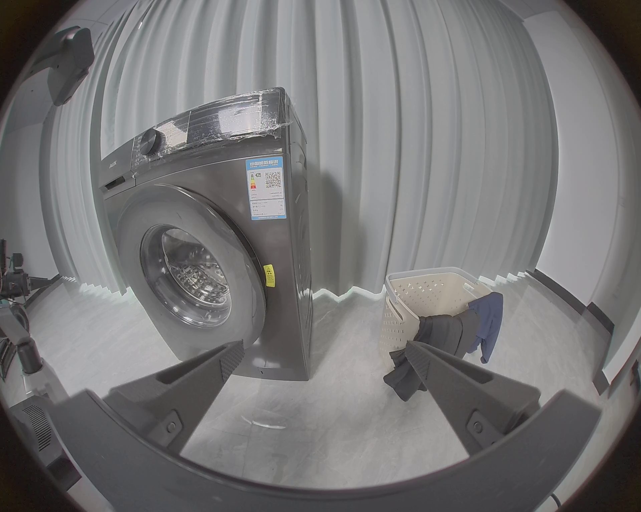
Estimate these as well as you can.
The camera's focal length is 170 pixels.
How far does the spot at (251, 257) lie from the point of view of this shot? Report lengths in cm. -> about 33.4 cm
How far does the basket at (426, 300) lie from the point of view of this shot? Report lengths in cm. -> about 66.8 cm
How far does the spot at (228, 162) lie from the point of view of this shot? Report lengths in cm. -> about 26.0 cm
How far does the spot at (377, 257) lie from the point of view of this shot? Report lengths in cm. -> about 93.2 cm
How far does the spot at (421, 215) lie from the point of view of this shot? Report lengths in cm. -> about 83.7 cm
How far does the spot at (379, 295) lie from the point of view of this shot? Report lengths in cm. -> about 101.2 cm
